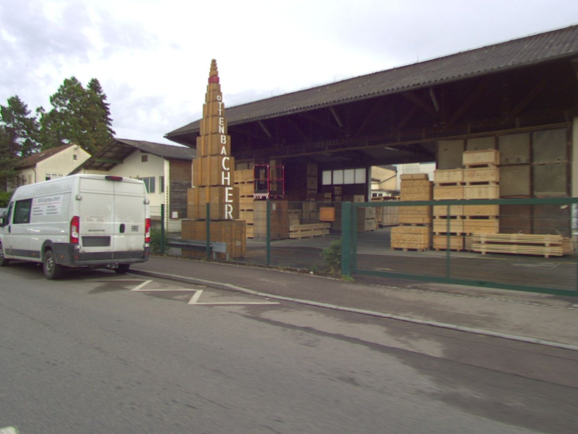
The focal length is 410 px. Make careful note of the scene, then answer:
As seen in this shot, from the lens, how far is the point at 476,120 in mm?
15191

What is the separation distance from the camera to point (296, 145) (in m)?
20.6

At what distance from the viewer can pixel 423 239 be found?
15.0 metres

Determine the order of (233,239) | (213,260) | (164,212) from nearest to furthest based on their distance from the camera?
(213,260) → (233,239) → (164,212)

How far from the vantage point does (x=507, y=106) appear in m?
14.6

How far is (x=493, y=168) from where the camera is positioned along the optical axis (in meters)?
14.2

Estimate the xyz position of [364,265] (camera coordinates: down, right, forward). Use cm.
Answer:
(105, 169, 929)

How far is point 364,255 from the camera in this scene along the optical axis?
9.31 meters

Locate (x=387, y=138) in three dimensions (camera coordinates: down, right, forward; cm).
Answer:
(-323, 417, 1744)

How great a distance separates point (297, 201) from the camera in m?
28.6

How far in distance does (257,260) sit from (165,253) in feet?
13.5

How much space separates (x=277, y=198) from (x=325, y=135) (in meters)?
3.80

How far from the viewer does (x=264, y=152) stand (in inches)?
867

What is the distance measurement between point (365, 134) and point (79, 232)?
1261 centimetres

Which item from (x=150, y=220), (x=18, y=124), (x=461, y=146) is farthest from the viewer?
(x=18, y=124)

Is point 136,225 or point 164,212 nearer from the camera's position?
point 136,225

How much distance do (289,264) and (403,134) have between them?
900 centimetres

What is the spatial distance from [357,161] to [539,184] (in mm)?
14521

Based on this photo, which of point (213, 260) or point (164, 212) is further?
point (164, 212)

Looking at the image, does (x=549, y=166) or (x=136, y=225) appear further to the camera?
(x=549, y=166)

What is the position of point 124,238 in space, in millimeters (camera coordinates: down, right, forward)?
(524, -4108, 10141)

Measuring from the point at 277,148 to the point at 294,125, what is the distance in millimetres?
1446

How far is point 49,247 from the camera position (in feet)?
33.9
